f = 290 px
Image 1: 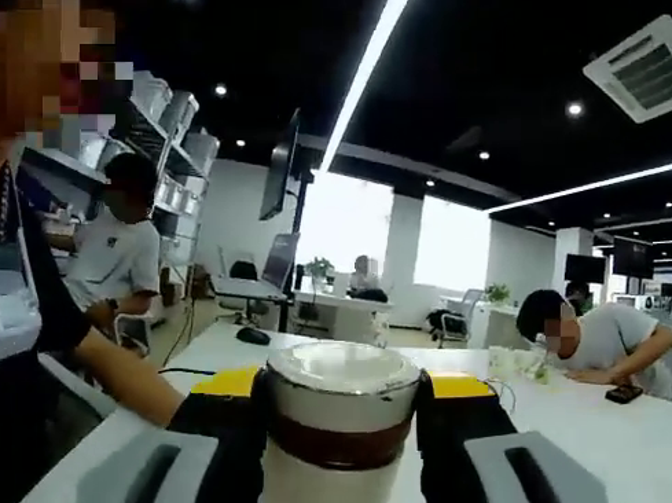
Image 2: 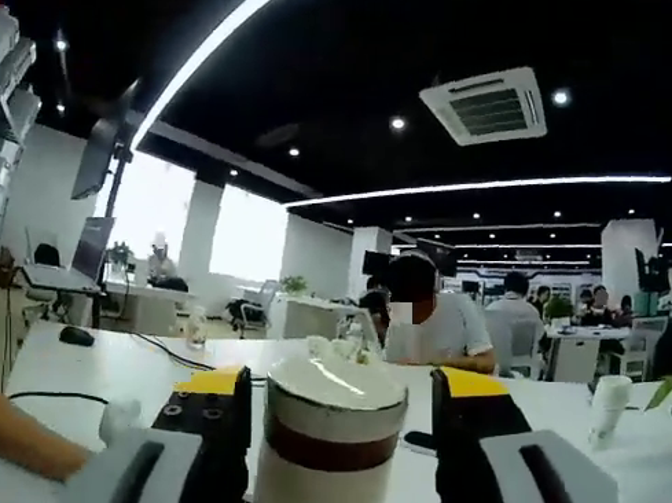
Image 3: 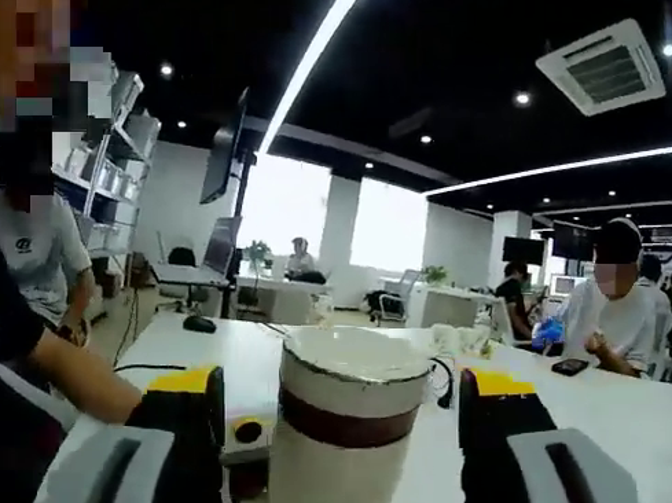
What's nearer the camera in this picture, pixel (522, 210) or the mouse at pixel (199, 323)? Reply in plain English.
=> From the camera's viewpoint, the closer of pixel (522, 210) and the mouse at pixel (199, 323) is the mouse at pixel (199, 323).
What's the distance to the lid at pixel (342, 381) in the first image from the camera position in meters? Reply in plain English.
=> The lid at pixel (342, 381) in the first image appears at a camera distance of 0.09 metres.
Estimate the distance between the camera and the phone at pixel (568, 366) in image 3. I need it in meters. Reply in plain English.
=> Measured from the camera, the phone at pixel (568, 366) in image 3 is 0.61 metres away.
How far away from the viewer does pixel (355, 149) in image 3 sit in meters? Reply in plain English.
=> Pixel (355, 149) in image 3 lies at roughly 4.17 metres from the camera.
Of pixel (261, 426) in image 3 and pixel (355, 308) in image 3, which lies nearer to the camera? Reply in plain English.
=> Comparing how far pixel (261, 426) in image 3 and pixel (355, 308) in image 3 are from the camera, the nearer is pixel (261, 426) in image 3.
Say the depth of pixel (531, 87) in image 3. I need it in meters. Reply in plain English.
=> The camera is separated from pixel (531, 87) in image 3 by 2.04 metres.
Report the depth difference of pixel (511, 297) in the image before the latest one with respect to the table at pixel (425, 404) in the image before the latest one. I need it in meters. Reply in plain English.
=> Along the optical axis, pixel (511, 297) in the image before the latest one is offset behind the table at pixel (425, 404) in the image before the latest one by 1.28 metres.
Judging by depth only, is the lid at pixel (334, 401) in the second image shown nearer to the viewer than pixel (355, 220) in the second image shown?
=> Yes.
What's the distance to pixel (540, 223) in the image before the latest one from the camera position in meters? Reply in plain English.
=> The range from the camera to pixel (540, 223) in the image before the latest one is 4.65 metres.
